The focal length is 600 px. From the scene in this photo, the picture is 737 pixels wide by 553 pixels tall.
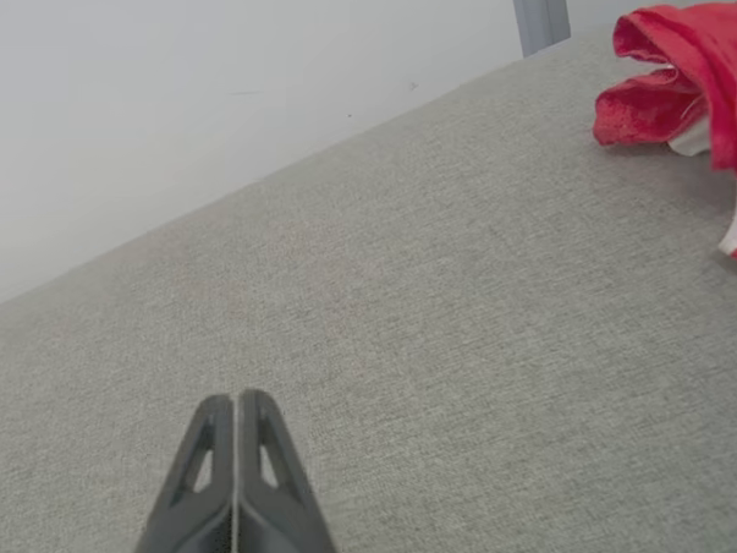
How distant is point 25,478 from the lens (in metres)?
0.24

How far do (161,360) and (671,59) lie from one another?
0.793 feet

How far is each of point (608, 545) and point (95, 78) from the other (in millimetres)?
515

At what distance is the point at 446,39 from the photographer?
616 millimetres

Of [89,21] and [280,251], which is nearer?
[280,251]

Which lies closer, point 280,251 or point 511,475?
point 511,475

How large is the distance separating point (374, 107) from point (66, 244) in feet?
1.10

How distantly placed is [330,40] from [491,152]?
30.2cm

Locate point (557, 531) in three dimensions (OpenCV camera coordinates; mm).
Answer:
(51, 70, 177)

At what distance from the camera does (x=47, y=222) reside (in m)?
0.54

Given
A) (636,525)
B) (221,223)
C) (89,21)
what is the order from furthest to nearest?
(89,21)
(221,223)
(636,525)

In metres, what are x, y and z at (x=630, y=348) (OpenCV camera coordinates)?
(0.081, 0.023, 0.214)

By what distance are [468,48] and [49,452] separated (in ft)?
1.76

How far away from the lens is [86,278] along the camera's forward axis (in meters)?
0.39

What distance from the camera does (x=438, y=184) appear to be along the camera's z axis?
32.7 centimetres

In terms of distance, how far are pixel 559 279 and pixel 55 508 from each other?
220 mm

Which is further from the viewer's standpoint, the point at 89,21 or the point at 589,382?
the point at 89,21

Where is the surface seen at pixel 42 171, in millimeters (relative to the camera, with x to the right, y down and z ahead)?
(-302, -100, 520)

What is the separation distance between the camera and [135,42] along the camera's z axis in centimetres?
51.0

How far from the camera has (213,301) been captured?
307 millimetres

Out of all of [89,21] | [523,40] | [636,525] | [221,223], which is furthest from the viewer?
[523,40]

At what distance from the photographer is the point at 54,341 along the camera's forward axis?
1.088ft

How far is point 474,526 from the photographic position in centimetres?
18.3
